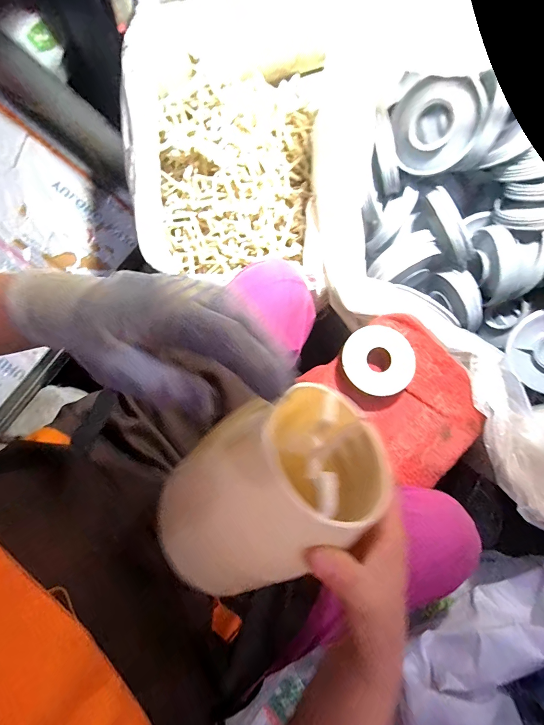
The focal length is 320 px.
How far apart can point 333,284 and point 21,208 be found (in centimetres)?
70.7

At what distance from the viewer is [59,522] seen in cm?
28.7

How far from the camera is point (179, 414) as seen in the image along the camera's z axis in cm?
40.5

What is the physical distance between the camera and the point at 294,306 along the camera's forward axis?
0.43 m

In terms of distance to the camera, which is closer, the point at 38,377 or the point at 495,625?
the point at 495,625

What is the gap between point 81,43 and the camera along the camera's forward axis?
688 mm

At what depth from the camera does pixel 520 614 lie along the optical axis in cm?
41.5

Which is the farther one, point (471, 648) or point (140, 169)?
point (140, 169)

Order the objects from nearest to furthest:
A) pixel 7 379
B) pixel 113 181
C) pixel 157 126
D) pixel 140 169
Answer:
pixel 140 169, pixel 157 126, pixel 7 379, pixel 113 181

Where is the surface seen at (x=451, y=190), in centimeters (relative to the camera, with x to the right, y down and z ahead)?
(37.6, -36.1, 67.2)

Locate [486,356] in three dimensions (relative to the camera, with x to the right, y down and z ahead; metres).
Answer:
(0.316, -0.009, 0.473)

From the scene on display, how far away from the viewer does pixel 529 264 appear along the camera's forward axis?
0.52 m

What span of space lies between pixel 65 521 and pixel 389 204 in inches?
26.59

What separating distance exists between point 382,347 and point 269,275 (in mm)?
187

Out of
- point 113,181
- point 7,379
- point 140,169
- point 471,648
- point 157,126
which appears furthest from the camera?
point 113,181

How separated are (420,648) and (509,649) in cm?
10.7

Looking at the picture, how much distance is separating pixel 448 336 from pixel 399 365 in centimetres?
12.5

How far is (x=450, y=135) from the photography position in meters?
0.50

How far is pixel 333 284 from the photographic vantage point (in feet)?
1.75

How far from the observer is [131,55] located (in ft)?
1.69

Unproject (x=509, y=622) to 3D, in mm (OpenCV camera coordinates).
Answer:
(306, 335, 413)

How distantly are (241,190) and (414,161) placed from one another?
0.971 feet

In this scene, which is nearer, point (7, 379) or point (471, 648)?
point (471, 648)
